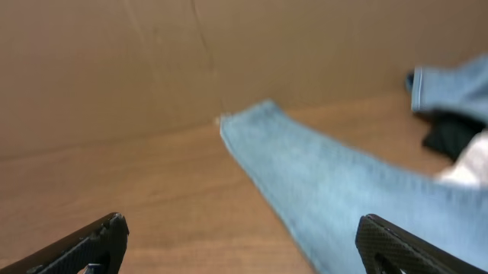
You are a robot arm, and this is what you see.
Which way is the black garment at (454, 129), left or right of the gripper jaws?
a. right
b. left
a.
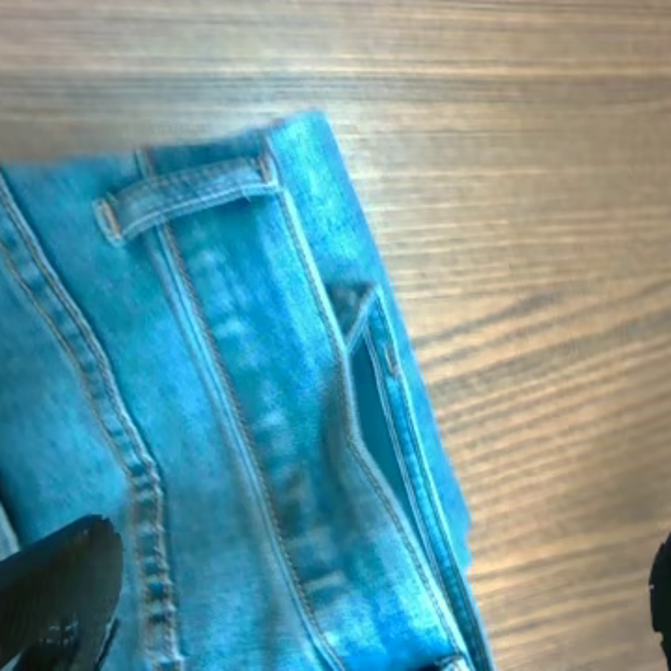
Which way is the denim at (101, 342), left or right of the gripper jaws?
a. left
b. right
a.
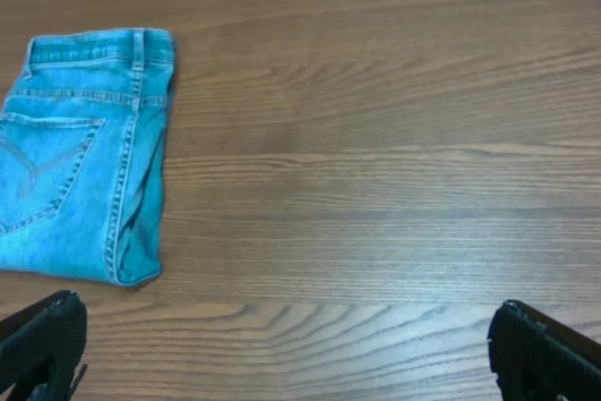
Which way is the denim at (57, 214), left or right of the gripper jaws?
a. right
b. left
b.
